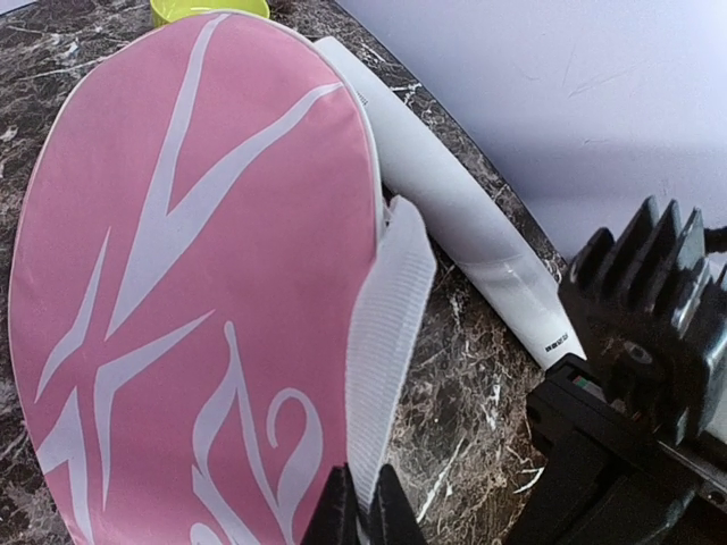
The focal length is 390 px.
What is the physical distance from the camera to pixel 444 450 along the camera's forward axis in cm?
28.4

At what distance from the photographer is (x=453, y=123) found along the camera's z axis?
0.471 m

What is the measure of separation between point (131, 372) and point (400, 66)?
475mm

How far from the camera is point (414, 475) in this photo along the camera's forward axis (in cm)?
26.4

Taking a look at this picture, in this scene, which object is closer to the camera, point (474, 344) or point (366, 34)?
point (474, 344)

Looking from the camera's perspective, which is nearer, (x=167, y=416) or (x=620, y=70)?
(x=167, y=416)

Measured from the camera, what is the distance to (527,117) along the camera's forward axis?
481mm

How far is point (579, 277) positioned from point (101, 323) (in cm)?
19.6

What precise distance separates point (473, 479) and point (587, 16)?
1.750ft

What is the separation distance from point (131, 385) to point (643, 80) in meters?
0.585

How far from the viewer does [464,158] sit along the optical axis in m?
0.449

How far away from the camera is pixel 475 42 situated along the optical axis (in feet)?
1.518

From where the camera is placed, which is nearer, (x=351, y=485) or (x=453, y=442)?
(x=351, y=485)

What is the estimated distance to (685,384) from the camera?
5.1 centimetres

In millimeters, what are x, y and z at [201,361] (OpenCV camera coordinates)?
(-71, 41, 171)

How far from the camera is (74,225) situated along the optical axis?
0.168 meters

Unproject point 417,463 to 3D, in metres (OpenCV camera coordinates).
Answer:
(0.048, 0.143, 0.269)
